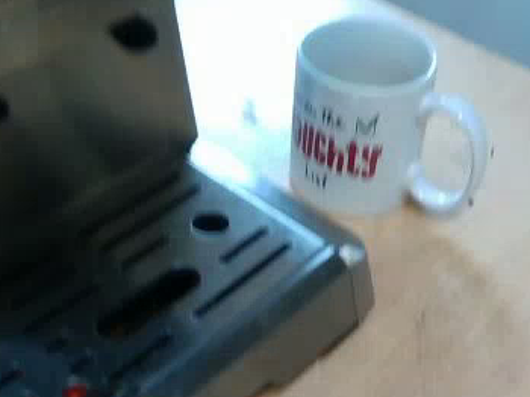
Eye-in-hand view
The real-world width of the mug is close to 10.3 cm.
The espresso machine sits 44.2 cm from the camera.
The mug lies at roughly 49.9 cm from the camera.
